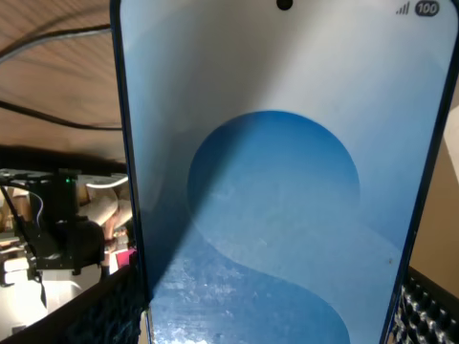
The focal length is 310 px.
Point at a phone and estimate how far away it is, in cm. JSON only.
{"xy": [287, 92], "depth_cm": 6.9}
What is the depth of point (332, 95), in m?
0.07
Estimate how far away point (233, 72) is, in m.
0.07
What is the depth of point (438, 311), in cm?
6.7
